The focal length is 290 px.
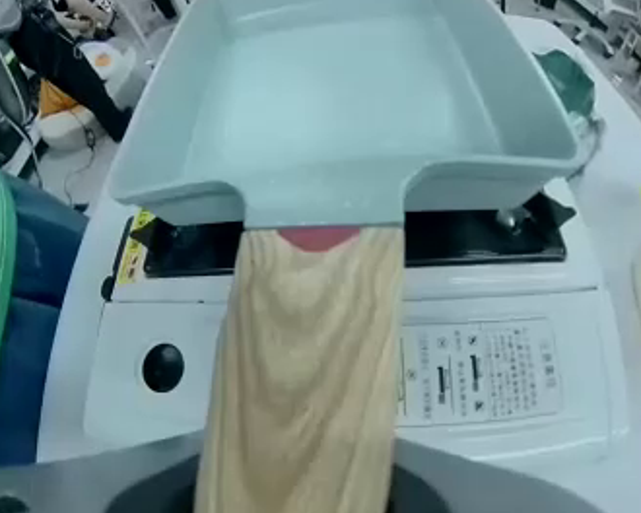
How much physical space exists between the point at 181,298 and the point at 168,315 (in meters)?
0.011

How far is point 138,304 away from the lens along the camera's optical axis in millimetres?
137

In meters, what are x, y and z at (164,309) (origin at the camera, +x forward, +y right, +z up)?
(0.133, -0.078, -0.026)

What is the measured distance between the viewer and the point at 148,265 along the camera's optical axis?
0.145 m

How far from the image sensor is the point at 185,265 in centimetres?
14.2

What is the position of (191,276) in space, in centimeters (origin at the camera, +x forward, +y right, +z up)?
(13.9, -6.5, -1.0)

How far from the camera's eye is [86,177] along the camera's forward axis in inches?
63.07

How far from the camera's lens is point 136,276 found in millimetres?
145

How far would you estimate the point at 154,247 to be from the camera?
0.149 m

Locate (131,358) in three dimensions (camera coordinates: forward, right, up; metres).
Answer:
(0.125, -0.095, -0.051)

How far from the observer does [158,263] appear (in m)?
0.145

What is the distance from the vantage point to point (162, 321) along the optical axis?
13.1cm

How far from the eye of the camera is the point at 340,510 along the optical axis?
0.038 meters
